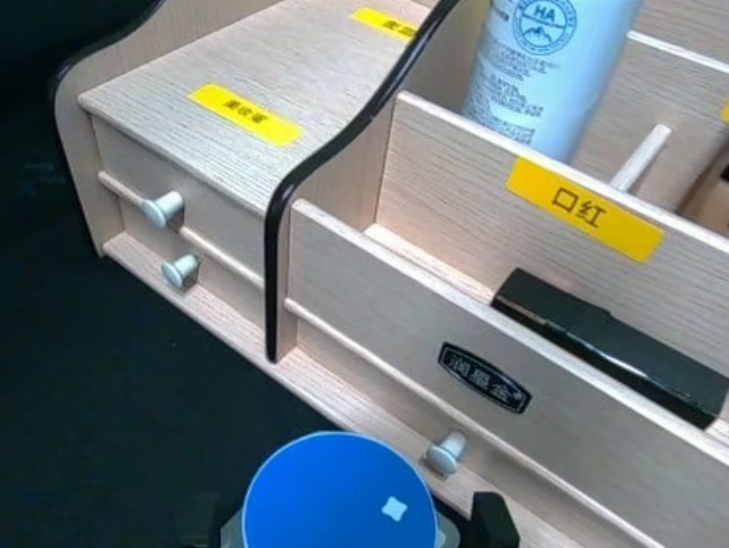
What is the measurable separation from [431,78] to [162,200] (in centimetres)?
11.0

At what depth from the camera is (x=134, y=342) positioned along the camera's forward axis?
262mm

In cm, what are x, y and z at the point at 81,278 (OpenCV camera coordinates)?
(-13.2, 0.2, 28.3)

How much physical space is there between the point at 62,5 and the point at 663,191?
1.439 ft

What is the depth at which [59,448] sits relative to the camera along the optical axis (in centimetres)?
22.5

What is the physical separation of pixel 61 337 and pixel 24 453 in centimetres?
5.5

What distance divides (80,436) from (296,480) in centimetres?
10.6

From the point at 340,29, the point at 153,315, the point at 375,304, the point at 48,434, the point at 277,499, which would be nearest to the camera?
the point at 277,499

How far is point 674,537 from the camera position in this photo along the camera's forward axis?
17.6cm

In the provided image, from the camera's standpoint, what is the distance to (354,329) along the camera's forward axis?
216 millimetres

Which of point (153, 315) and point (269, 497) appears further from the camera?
point (153, 315)

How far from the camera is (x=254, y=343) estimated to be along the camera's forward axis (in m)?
0.263

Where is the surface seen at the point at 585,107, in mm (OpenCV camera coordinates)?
(71, -54, 212)

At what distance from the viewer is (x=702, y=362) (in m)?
0.207

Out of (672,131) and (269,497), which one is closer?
(269,497)

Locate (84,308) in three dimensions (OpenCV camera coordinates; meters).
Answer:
(-0.125, 0.016, 0.271)

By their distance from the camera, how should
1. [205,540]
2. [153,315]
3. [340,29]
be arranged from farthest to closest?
[340,29] > [153,315] > [205,540]

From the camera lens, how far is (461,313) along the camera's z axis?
180 mm

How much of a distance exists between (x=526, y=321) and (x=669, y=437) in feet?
0.215

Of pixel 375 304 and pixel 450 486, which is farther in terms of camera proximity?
pixel 450 486

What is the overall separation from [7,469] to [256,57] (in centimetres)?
19.5

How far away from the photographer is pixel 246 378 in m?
0.256

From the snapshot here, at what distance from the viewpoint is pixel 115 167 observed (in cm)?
25.9
